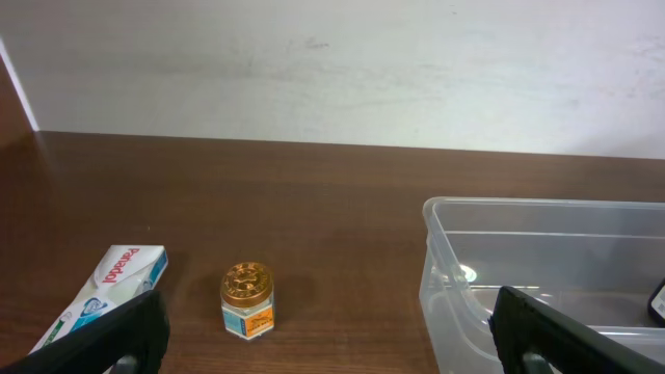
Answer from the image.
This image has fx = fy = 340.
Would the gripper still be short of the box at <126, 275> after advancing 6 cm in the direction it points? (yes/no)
Yes.

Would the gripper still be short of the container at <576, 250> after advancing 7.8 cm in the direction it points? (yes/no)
Yes.

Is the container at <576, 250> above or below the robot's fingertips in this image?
In the image, the container at <576, 250> is above the robot's fingertips.

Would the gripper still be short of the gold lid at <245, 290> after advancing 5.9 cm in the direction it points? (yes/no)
Yes.

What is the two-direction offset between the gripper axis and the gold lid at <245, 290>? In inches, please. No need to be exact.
The in-plane displacement from the gripper axis to the gold lid at <245, 290> amounts to 3 in to the left and 4 in down.

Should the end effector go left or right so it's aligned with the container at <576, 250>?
Right, that's it.

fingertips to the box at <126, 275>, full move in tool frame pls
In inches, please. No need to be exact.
The fingertips will meet the box at <126, 275> after a gripper-frame move of 7 in to the left, 5 in down and 6 in forward.

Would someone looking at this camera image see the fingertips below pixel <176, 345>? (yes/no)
No.

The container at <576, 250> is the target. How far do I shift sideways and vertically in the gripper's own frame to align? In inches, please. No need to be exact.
You'd move 9 in to the right and 5 in down.

